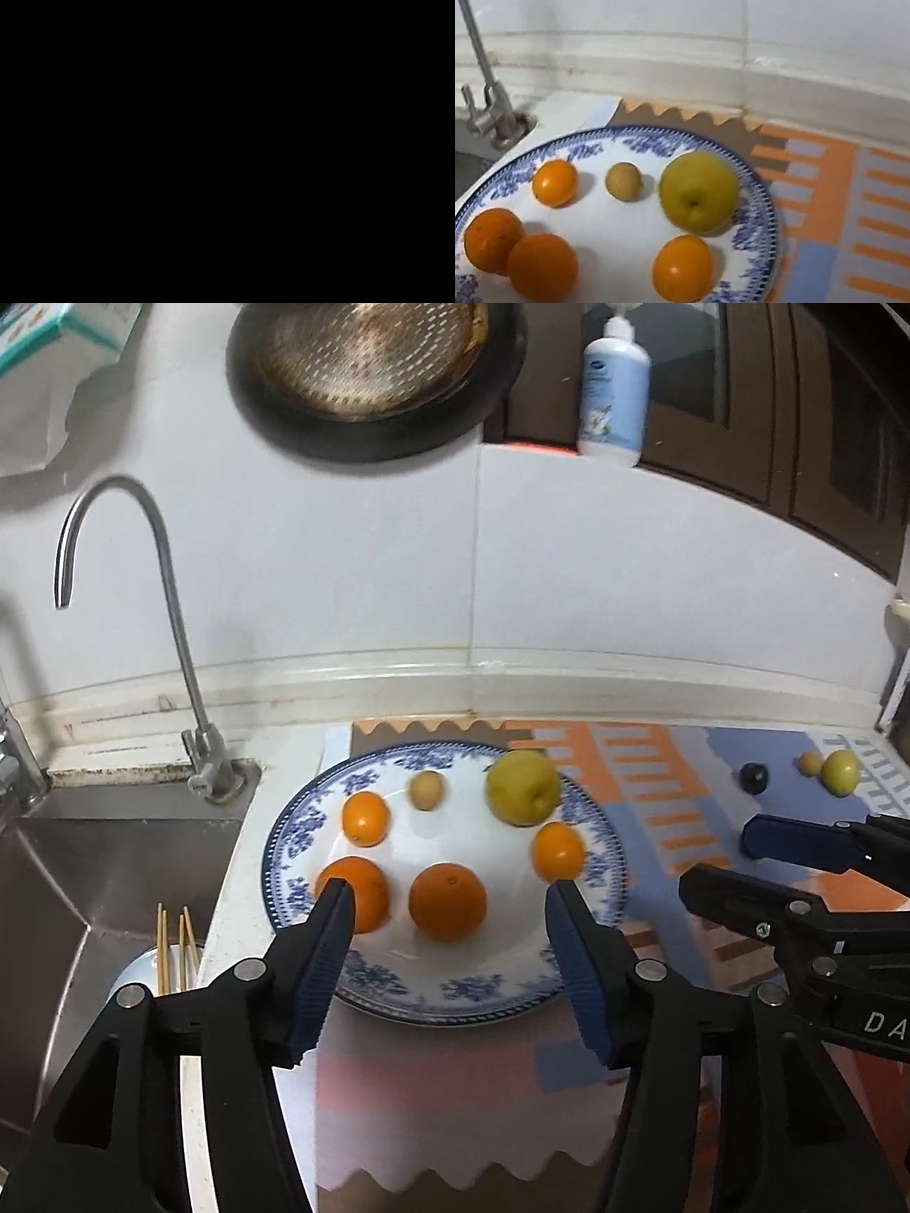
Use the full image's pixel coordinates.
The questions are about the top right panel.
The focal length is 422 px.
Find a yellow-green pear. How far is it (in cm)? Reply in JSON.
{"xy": [697, 190], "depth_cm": 23.6}
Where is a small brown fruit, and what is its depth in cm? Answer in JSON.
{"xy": [623, 183], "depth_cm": 27.7}
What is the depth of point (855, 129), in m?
0.322
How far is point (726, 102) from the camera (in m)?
0.367
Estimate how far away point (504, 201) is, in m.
0.296
